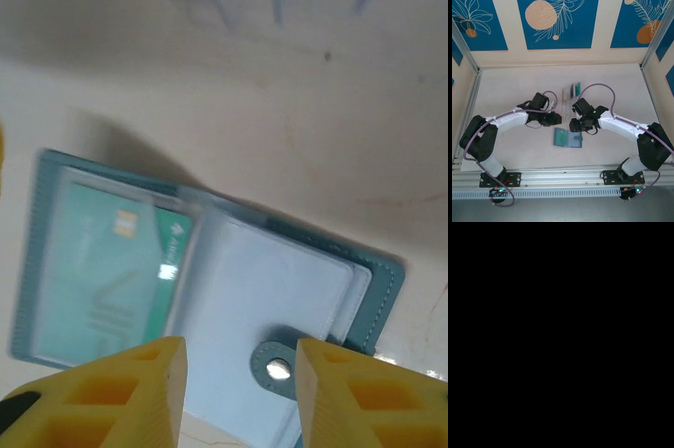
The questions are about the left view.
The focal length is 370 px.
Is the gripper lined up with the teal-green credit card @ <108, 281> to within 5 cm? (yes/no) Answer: no
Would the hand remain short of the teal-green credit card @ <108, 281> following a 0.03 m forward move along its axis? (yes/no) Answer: yes
